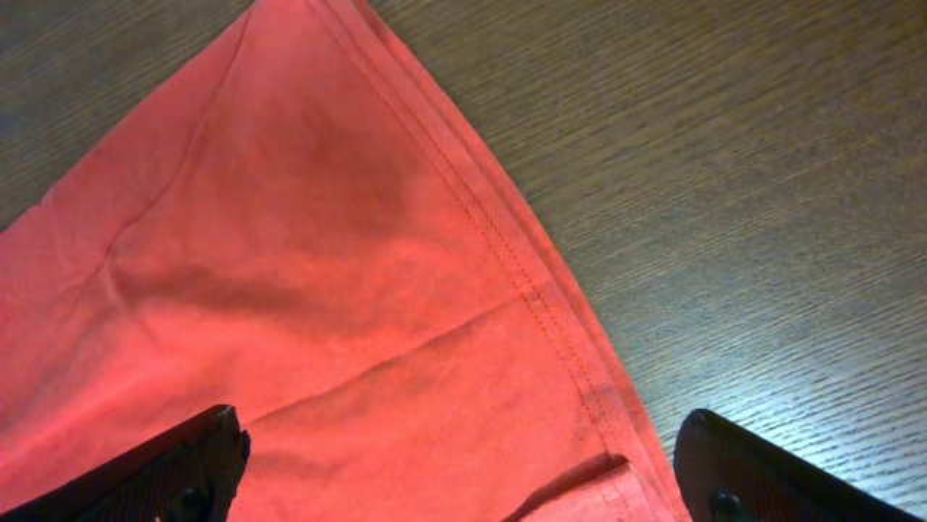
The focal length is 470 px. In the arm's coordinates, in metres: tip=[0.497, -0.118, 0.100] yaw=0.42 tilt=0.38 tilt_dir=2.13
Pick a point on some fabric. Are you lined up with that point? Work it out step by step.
Fabric: pixel (284, 260)
Spot straight below the gripper: (473, 330)
Offset right in the image: about -0.081 m
Offset up in the image: about 0.029 m
Image right, in the arm's axes = (cos(yaw), sin(yaw)) = (cos(0.42), sin(0.42)) = (0.913, 0.408)
Image up, in the arm's axes = (-sin(yaw), cos(yaw)) = (-0.408, 0.913)
Move = offset right * image right + offset up * image up = -0.081 * (0.913, 0.408) + 0.029 * (-0.408, 0.913) = (-0.086, -0.007) m
Goal = tip + move = (0.497, -0.118) + (-0.086, -0.007) = (0.411, -0.125) m
Distance to move = sqrt((-0.086)^2 + (-0.007)^2) = 0.086 m
Lined up (within 0.02 m)? 0.086 >= 0.02, so no
